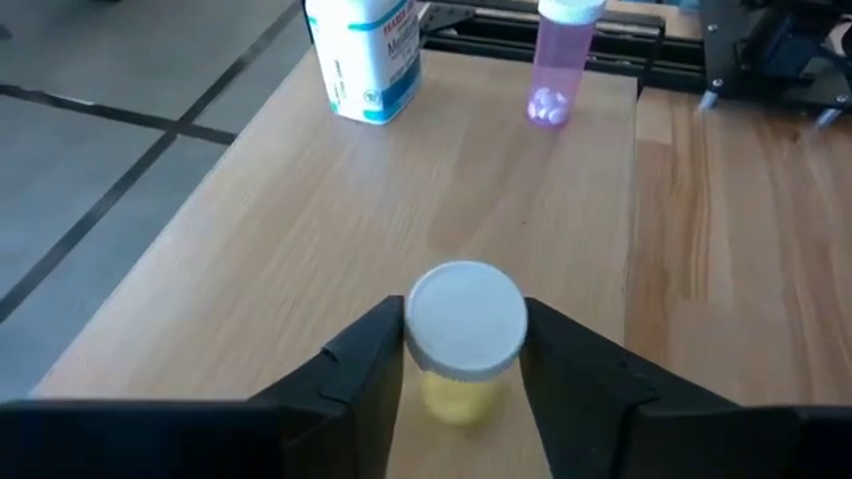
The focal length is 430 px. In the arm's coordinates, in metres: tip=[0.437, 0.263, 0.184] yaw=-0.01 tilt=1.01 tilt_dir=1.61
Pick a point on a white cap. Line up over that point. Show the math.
White cap: pixel (463, 326)
Spot straight below the gripper: (469, 318)
Gap right in the picture ≈ -0.002 m
Gap up in the picture ≈ -0.010 m
Picture right, in the arm's axes = (cos(yaw), sin(yaw)) = (cos(-0.01), sin(-0.01)) = (1.000, -0.010)
Picture up, in the arm's axes = (-sin(yaw), cos(yaw)) = (0.010, 1.000)
Move = gap right × picture right + gap up × picture up = -0.002 × (1.000, -0.010) + (-0.010) × (0.010, 1.000) = (-0.002, -0.010) m
Target = tip + move = (0.437, 0.263) + (-0.002, -0.010) = (0.435, 0.253) m
Distance to move = √((-0.002)² + (-0.010)²) = 0.010 m
Already lined up (within 0.02 m)? 0.010 < 0.02, so yes
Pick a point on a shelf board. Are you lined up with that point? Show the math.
Shelf board: pixel (266, 266)
Spot straight below the gripper: (469, 318)
Gap right in the picture ≈ -0.080 m
Gap up in the picture ≈ 0.048 m
Picture right, in the arm's axes = (cos(yaw), sin(yaw)) = (cos(-0.01), sin(-0.01)) = (1.000, -0.010)
Picture up, in the arm's axes = (-sin(yaw), cos(yaw)) = (0.010, 1.000)
Move = gap right × picture right + gap up × picture up = -0.080 × (1.000, -0.010) + 0.048 × (0.010, 1.000) = (-0.080, 0.049) m
Target = tip + move = (0.437, 0.263) + (-0.080, 0.049) = (0.357, 0.312) m
Distance to move = √((-0.080)² + 0.049²) = 0.094 m
Lined up (within 0.02 m)? 0.094 ≥ 0.02, so no
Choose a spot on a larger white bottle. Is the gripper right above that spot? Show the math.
Larger white bottle: pixel (362, 59)
Spot straight below the gripper: (469, 318)
Gap right in the picture ≈ -0.041 m
Gap up in the picture ≈ 0.133 m
Picture right, in the arm's axes = (cos(yaw), sin(yaw)) = (cos(-0.01), sin(-0.01)) = (1.000, -0.010)
Picture up, in the arm's axes = (-sin(yaw), cos(yaw)) = (0.010, 1.000)
Move = gap right × picture right + gap up × picture up = -0.041 × (1.000, -0.010) + 0.133 × (0.010, 1.000) = (-0.040, 0.133) m
Target = tip + move = (0.437, 0.263) + (-0.040, 0.133) = (0.397, 0.396) m
Distance to move = √((-0.040)² + 0.133²) = 0.139 m
Lined up (within 0.02 m)? 0.139 ≥ 0.02, so no
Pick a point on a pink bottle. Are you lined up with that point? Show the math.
Pink bottle: pixel (561, 67)
Spot straight below the gripper: (469, 318)
Gap right in the picture ≈ 0.050 m
Gap up in the picture ≈ 0.135 m
Picture right, in the arm's axes = (cos(yaw), sin(yaw)) = (cos(-0.01), sin(-0.01)) = (1.000, -0.010)
Picture up, in the arm's axes = (-sin(yaw), cos(yaw)) = (0.010, 1.000)
Move = gap right × picture right + gap up × picture up = 0.050 × (1.000, -0.010) + 0.135 × (0.010, 1.000) = (0.051, 0.135) m
Target = tip + move = (0.437, 0.263) + (0.051, 0.135) = (0.488, 0.398) m
Distance to move = √(0.051² + 0.135²) = 0.144 m
Lined up (within 0.02 m)? 0.144 ≥ 0.02, so no
